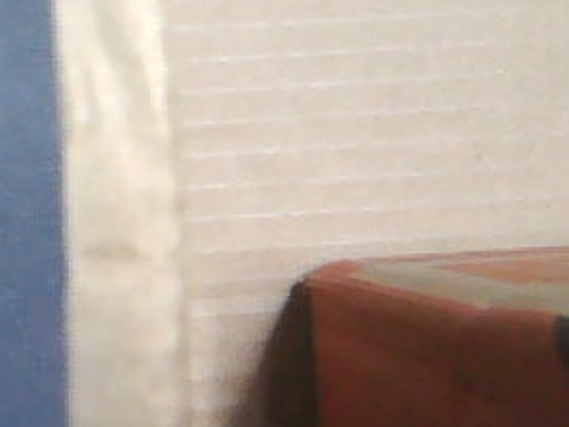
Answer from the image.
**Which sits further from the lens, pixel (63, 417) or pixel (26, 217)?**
Pixel (26, 217) is deeper.

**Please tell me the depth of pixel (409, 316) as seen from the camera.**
About 160 millimeters from the camera.

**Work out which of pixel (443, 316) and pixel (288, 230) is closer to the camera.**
Should be pixel (443, 316).

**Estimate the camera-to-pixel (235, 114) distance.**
It's about 259 millimeters away.

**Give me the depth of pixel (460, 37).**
Around 275 millimeters.

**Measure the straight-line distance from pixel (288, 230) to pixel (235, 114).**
Around 31 millimeters, point to point.

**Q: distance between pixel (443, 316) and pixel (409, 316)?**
10 millimeters or so.

